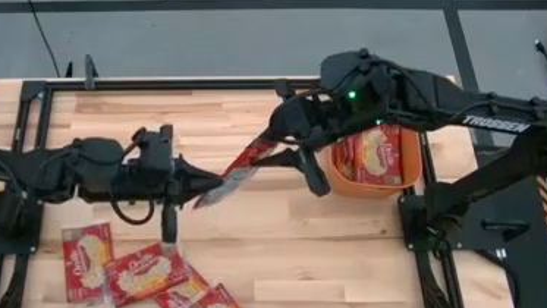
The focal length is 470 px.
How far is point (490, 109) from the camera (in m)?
0.62
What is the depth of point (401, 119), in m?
0.60
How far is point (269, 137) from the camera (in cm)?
71.1
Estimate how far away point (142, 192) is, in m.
0.68
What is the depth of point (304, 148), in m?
0.67
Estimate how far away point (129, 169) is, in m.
0.68
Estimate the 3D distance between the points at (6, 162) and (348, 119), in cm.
48.7
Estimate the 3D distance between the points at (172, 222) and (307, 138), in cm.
21.4
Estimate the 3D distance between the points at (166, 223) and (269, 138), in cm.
20.5
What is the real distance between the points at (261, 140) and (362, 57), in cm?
19.8
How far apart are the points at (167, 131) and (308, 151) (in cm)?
21.6
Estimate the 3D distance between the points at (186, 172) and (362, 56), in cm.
29.8
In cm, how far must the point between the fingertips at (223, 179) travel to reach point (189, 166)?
5.6
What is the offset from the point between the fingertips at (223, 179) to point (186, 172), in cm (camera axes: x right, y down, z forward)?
-5.6, -1.2, -1.4
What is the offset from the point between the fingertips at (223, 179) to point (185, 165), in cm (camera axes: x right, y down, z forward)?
-5.8, -2.3, -1.5
